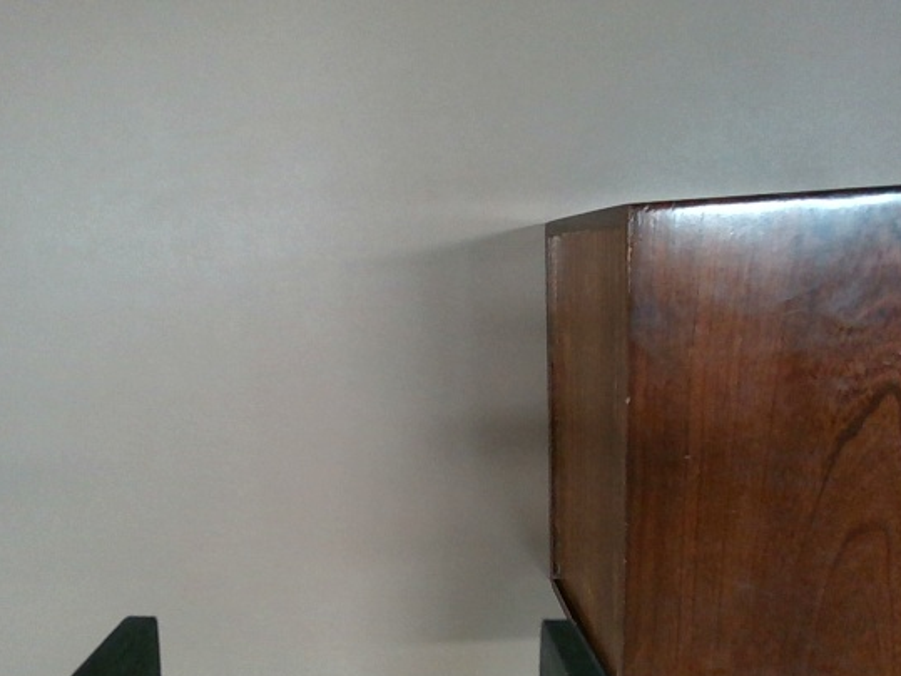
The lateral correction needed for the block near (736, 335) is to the right.
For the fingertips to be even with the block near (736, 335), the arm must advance 9 inches.
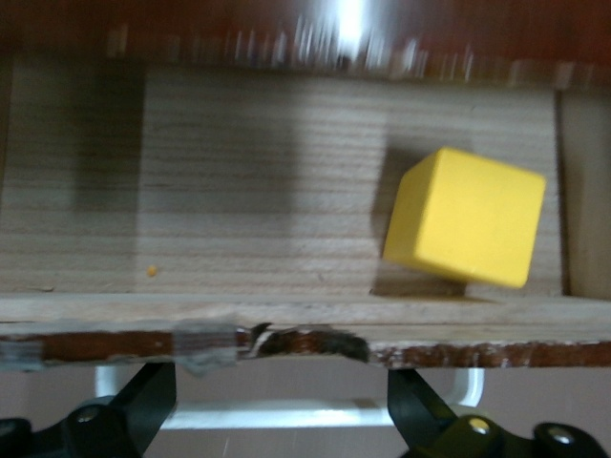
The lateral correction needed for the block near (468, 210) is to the right.
